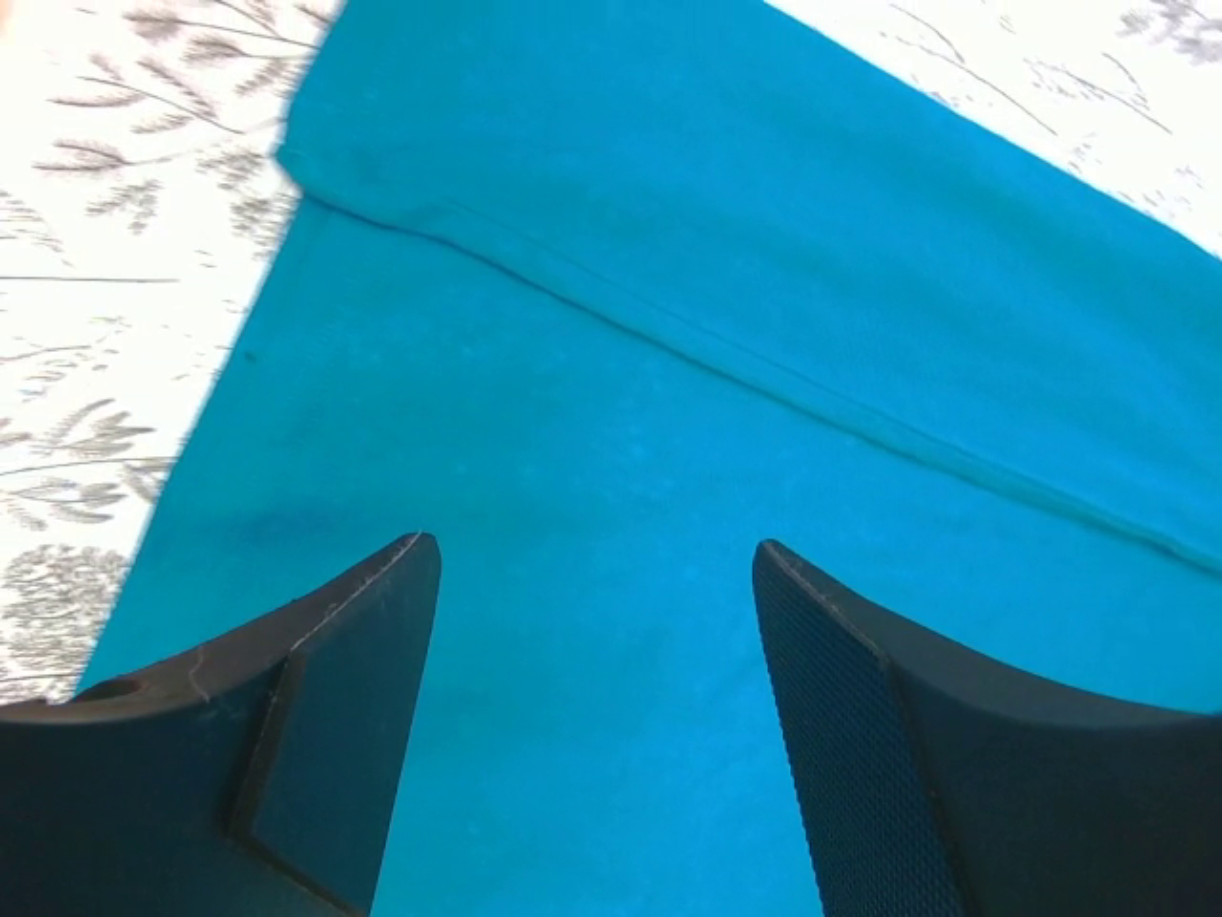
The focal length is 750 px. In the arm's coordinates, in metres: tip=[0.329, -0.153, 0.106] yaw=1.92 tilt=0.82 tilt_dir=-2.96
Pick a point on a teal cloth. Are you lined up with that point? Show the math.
Teal cloth: pixel (642, 291)
Spot straight below the gripper: (545, 504)
Gap right in the image ~ 0.029 m
Gap up in the image ~ 0.066 m
Image right, in the arm's axes = (cos(yaw), sin(yaw)) = (cos(1.92), sin(1.92)) = (-0.342, 0.940)
Image up, in the arm's axes = (-sin(yaw), cos(yaw)) = (-0.940, -0.342)
Move = gap right * image right + gap up * image up = 0.029 * (-0.342, 0.940) + 0.066 * (-0.940, -0.342) = (-0.072, 0.005) m
Target = tip + move = (0.329, -0.153) + (-0.072, 0.005) = (0.257, -0.148) m
Length of the move = sqrt((-0.072)**2 + 0.005**2) = 0.072 m
Lined up (within 0.02 m)? 0.072 >= 0.02, so no
